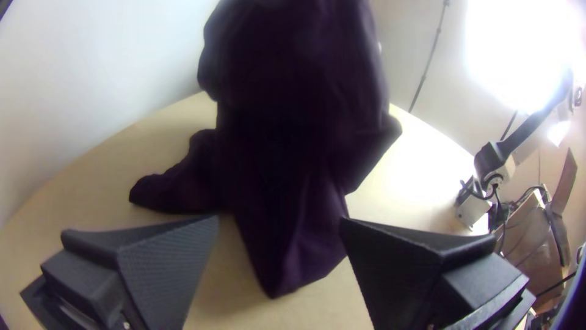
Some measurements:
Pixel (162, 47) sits 44.9 cm from the camera.
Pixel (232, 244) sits 24.5 cm from the camera.
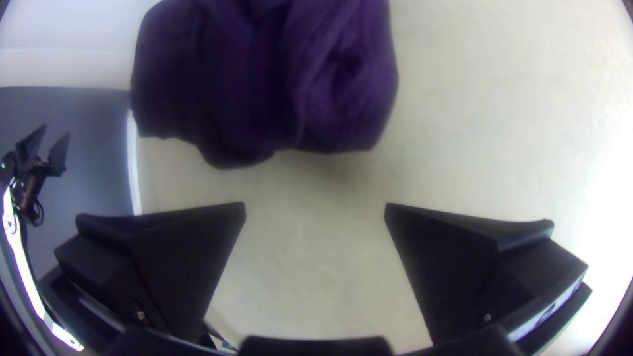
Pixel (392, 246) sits 12.9 cm from the camera.
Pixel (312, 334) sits 16.8 cm from the camera.
